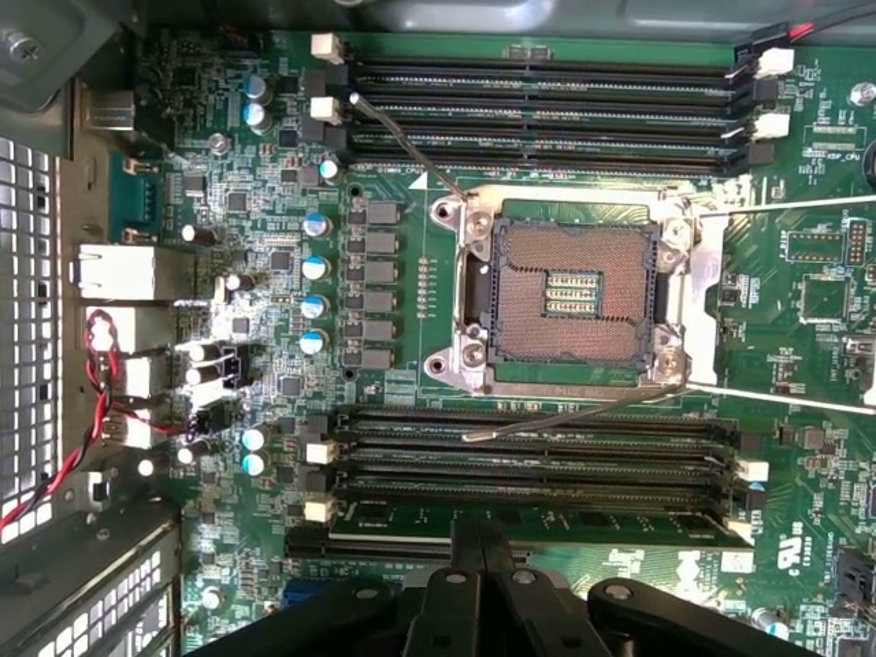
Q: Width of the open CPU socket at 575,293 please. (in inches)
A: 3 in
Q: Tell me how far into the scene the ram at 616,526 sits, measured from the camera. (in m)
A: 0.18 m
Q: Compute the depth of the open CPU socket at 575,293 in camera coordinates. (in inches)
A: 8 in
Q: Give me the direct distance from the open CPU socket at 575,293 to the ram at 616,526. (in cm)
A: 8 cm
